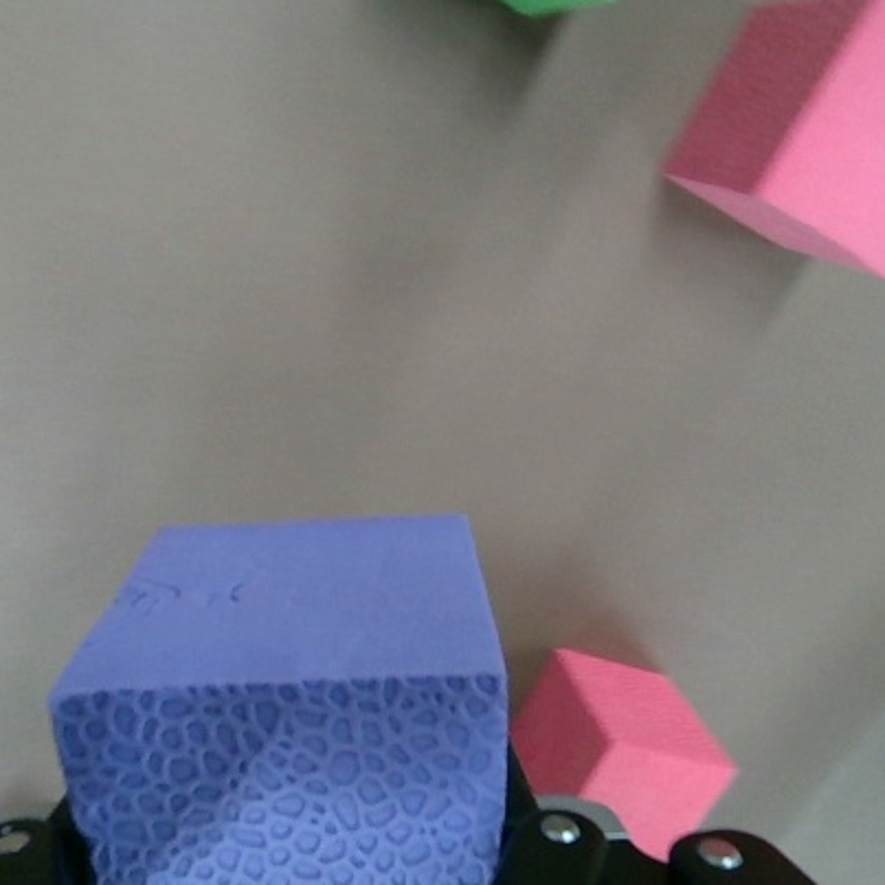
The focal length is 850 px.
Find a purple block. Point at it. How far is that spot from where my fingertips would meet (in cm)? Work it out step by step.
Where the fingertips would meet: at (311, 747), depth: about 16.4 cm
Purple block: at (282, 710), depth: about 11.1 cm
Ahead = object depth - fingertip depth = 11.1 - 16.4 = -5.3 cm
Right of the fingertips: about 0.0 cm
Down from the fingertips: about -2.4 cm
Total distance = sqrt(ahead^2 + right^2 + down^2) = sqrt((-5.3)^2 + 0.0^2 + (-2.4)^2) = 5.8 cm
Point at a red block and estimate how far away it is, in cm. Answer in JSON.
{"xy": [609, 732], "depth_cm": 32.5}
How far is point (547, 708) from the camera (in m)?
0.36
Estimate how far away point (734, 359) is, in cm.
32.2
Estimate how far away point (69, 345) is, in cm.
27.9
